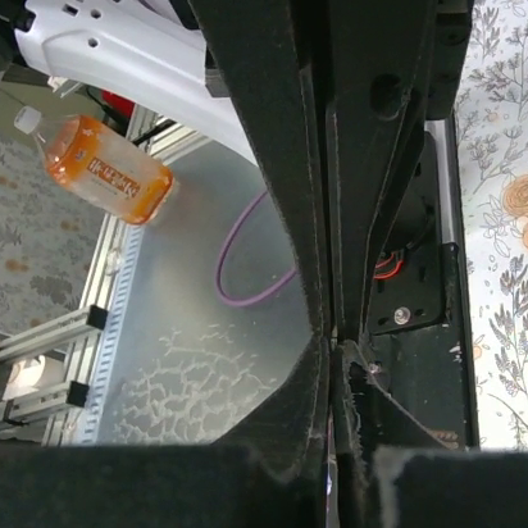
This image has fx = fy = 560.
Estimate the orange bottle near (95, 164)'s real width, not how big it looks in the image. In millimeters, please. Answer: About 93 mm.
Compute the depth of the orange bottle near (95, 164) in camera coordinates. In millimeters, please. Answer: Its depth is about 700 mm.
